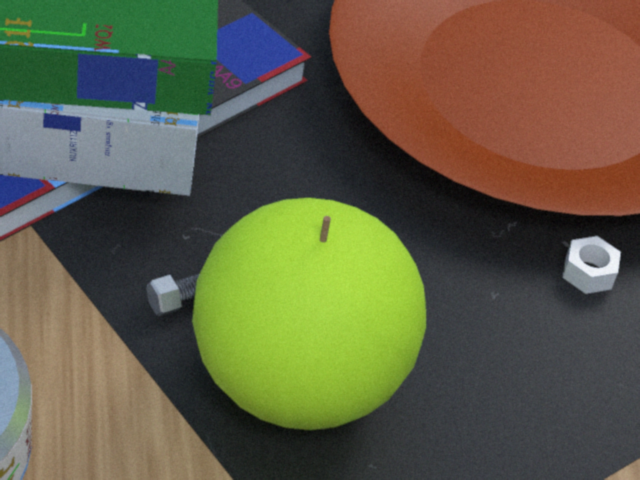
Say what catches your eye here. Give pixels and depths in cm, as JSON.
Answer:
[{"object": "nut", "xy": [593, 255], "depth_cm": 66.9}]

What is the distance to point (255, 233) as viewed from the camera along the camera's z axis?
1.855ft

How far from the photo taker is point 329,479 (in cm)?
58.5

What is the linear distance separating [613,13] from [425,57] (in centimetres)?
9.6

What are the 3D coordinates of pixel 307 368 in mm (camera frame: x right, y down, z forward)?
(-4, 41, 550)

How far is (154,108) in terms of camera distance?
2.054 feet

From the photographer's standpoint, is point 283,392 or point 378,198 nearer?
point 283,392

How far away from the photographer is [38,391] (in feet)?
1.954

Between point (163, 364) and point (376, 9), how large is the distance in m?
0.211

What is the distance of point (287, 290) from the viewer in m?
0.550

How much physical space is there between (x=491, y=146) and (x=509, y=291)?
0.076 m

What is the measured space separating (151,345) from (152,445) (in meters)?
0.044

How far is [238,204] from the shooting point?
669 millimetres

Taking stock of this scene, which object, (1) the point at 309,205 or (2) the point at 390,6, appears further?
(2) the point at 390,6

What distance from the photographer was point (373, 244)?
56.5cm

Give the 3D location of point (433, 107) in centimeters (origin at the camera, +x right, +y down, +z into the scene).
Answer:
(4.8, -5.6, 71.6)

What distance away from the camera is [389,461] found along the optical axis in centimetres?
59.3

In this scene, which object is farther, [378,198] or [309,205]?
[378,198]
